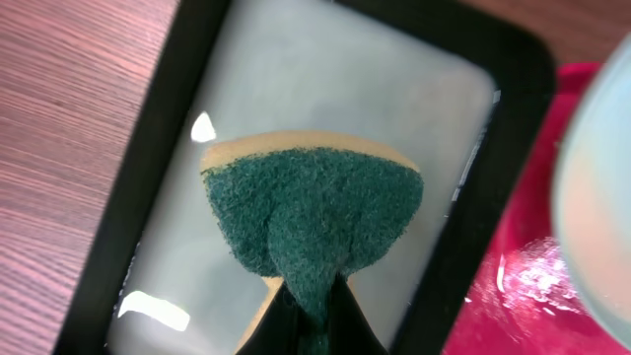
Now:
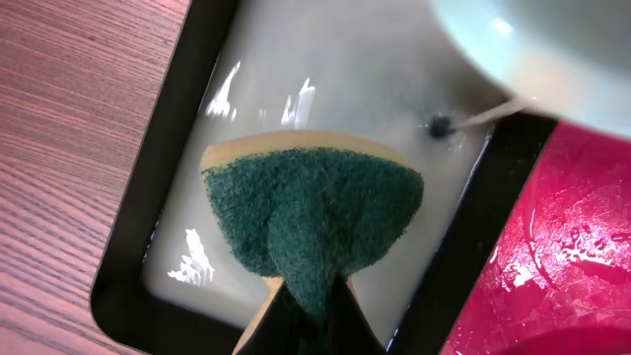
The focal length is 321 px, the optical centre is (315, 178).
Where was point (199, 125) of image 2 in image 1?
[166, 188]
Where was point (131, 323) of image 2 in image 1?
out of view
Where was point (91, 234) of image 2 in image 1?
[54, 299]
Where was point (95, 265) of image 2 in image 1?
[56, 331]
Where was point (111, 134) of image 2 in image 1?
[77, 197]
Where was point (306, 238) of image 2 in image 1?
moved
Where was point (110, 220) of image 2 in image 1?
[74, 281]
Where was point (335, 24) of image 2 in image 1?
[300, 87]
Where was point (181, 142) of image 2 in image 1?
[147, 206]
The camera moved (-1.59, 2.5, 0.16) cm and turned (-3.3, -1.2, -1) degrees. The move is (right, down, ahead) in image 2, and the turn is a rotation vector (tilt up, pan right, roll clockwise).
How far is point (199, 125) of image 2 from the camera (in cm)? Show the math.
Same point in image 1: (166, 188)
Lens distortion: small
Without the rotation = (166, 188) rotated by (3.3, 1.2, 1) degrees = (174, 167)
Shift in y = 167 - 125 = 42 px
Pixels from centre = 167 - 178 = -11 px
Depth = (focal length × move down - pixels from centre × move ahead) / shift = (321 × 2.5 - (-11) × 0.16) / 42 = (802.5 - (-1.76)) / 42 = 804.26 / 42 = 19.1 cm
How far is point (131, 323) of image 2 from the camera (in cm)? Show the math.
Same point in image 1: out of view, so can't triangulate
Depth by eye ≈ 18.3 cm
